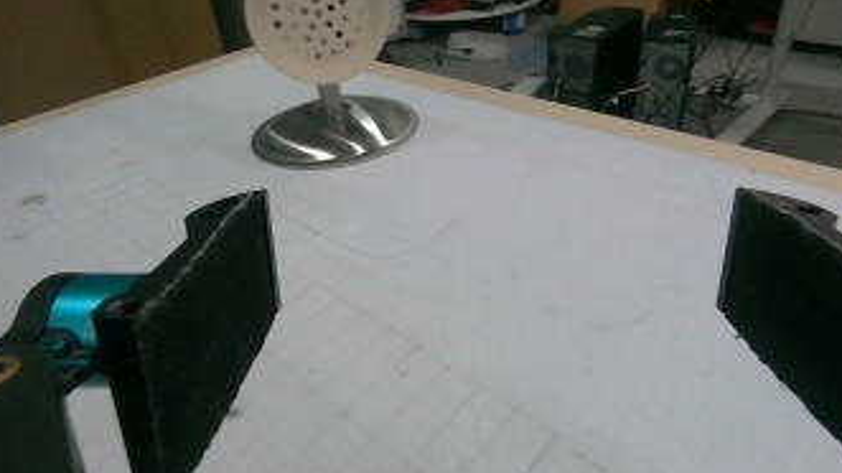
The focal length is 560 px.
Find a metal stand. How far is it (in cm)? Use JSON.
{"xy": [337, 130], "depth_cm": 47.5}
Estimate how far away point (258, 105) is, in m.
0.560
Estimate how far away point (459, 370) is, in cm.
25.6
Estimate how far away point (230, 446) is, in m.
0.230
